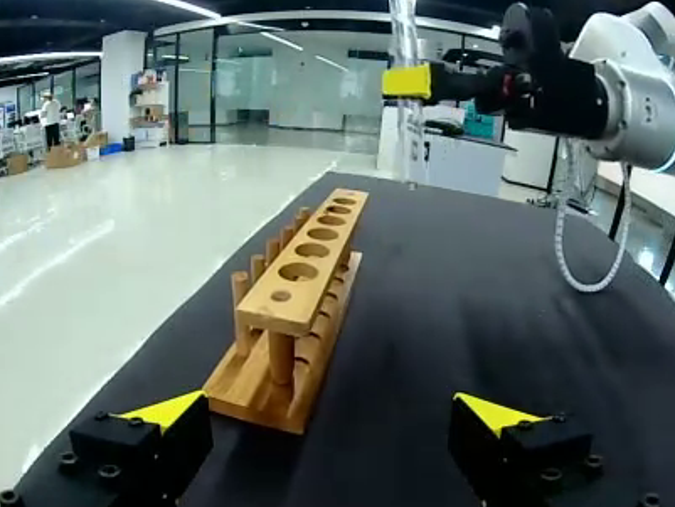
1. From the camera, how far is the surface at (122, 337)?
Around 1.50 metres
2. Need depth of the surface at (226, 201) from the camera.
Around 3.40 metres
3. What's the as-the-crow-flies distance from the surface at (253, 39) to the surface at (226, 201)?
Around 3.78 metres
